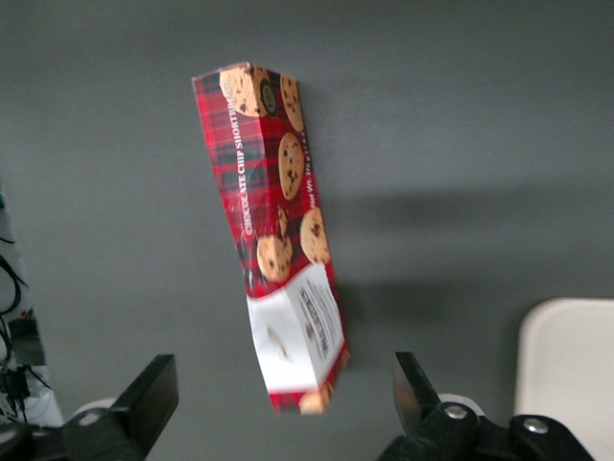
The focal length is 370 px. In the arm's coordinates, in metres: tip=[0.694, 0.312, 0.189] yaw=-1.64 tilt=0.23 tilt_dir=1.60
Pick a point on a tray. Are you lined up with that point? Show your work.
Tray: at (571, 375)
Where the gripper would land: (341, 254)
Error right in the image ≈ 0.198 m
Error up in the image ≈ -0.096 m
Image right, in the arm's axes = (cos(yaw), sin(yaw)) = (cos(-1.64), sin(-1.64)) = (-0.069, -0.998)
Image up, in the arm's axes = (-sin(yaw), cos(yaw)) = (0.998, -0.069)
Move = error right * image right + error up * image up = 0.198 * (-0.069, -0.998) + (-0.096) * (0.998, -0.069) = (-0.109, -0.191) m
New position = tip + move = (0.694, 0.312) + (-0.109, -0.191) = (0.585, 0.121) m
Length of the move = sqrt((-0.109)^2 + (-0.191)^2) = 0.220 m
Lined up (within 0.02 m)? 0.220 >= 0.02, so no
